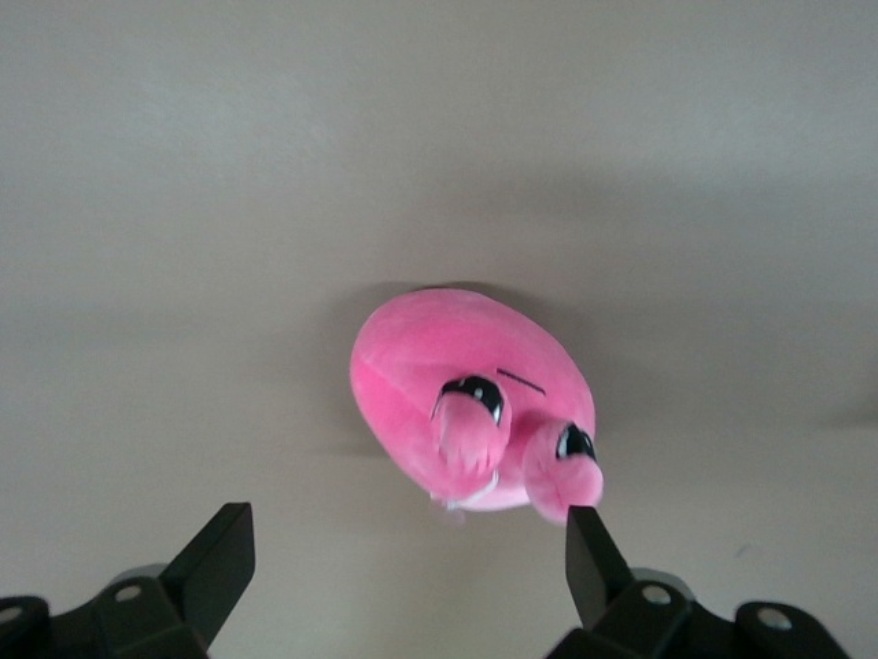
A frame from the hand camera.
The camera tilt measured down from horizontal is 72 deg.
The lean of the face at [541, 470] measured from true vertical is 31 deg.
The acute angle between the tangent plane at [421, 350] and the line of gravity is 42 deg.
